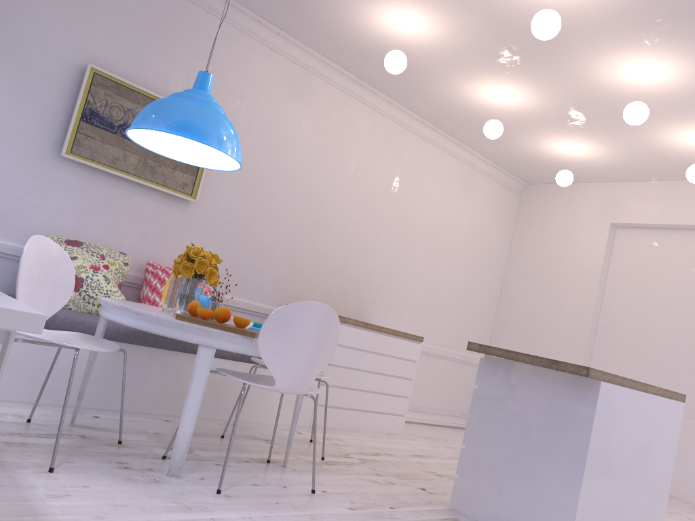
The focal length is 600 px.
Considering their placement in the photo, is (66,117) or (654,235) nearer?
(66,117)

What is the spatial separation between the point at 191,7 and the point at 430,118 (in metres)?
2.50

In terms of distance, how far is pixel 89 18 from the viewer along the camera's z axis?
12.8ft

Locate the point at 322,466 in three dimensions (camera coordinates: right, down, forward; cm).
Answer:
(-14, 113, 330)

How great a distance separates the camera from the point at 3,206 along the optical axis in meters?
3.66

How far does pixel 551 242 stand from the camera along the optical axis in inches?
266

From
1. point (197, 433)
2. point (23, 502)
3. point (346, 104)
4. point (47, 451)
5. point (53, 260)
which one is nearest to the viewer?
point (23, 502)

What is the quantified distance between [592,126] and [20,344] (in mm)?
4603

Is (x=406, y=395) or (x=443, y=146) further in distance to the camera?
(x=443, y=146)

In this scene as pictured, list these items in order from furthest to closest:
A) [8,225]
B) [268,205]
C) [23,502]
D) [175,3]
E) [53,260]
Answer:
[268,205] > [175,3] > [8,225] > [53,260] > [23,502]

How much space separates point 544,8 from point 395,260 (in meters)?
2.81

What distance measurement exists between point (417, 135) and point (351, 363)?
2515 mm

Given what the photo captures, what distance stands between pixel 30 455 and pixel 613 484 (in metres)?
2.55

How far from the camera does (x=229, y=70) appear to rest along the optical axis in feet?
15.1

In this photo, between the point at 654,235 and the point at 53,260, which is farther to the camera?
the point at 654,235

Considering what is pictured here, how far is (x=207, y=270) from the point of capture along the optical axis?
8.93 ft

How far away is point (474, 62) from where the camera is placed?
4.56 meters

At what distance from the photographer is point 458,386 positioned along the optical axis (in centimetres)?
670

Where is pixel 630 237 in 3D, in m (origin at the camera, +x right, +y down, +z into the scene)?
(2.95, -0.24, 6.26)

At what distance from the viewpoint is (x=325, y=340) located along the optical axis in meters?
2.70

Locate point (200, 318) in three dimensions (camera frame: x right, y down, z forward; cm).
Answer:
(-65, 26, 265)

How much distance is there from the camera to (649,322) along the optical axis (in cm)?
592

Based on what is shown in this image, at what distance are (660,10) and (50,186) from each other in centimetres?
381
